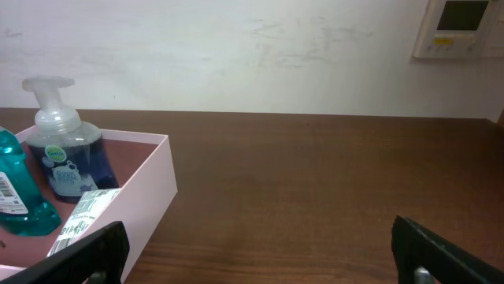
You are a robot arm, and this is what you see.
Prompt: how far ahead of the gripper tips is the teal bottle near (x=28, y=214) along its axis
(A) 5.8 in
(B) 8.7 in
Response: A

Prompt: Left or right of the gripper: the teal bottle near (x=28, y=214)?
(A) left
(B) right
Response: A

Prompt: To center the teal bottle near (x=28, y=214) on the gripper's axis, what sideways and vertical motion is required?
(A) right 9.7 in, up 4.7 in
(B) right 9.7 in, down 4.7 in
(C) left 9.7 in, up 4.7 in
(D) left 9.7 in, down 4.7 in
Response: D

